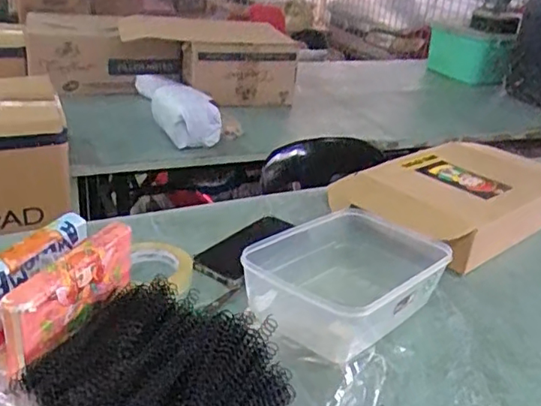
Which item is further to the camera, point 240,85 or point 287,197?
point 240,85

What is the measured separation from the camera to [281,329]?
24.14 inches

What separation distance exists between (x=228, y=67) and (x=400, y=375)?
1.45 m

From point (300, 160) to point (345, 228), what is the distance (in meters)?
0.74

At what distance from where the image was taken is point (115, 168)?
1360mm

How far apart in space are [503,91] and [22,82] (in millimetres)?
1966

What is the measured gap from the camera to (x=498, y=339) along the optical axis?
0.66 meters

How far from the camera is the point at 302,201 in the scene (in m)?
0.92

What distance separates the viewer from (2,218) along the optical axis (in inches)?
45.72

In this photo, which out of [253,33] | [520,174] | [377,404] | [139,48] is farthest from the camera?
[253,33]

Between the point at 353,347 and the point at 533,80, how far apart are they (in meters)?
2.13

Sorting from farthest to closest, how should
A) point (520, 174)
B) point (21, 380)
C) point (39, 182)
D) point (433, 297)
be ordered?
point (39, 182) > point (520, 174) > point (433, 297) > point (21, 380)

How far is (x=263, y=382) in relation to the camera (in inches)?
19.13

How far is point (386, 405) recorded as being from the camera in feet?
1.78

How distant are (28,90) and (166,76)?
713mm

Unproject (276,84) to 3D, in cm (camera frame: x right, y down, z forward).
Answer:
(2.0, -41.1, 192.8)

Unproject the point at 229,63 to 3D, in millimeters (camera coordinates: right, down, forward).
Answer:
(-138, -465, 1850)

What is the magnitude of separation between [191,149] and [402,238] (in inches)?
31.94

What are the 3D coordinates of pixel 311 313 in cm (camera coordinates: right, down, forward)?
(4.5, 12.1, 61.3)

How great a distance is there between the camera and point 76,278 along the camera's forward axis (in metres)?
0.52

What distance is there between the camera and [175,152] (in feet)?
4.54

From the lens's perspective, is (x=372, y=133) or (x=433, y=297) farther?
(x=372, y=133)

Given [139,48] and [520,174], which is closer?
[520,174]
